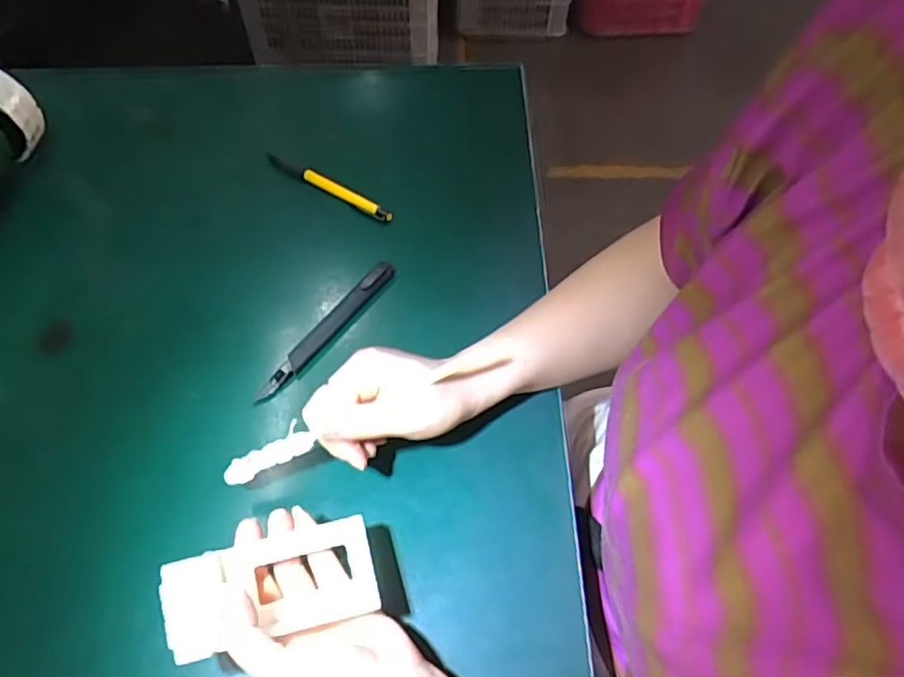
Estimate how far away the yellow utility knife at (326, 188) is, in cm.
57.6
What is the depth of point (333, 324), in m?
0.493
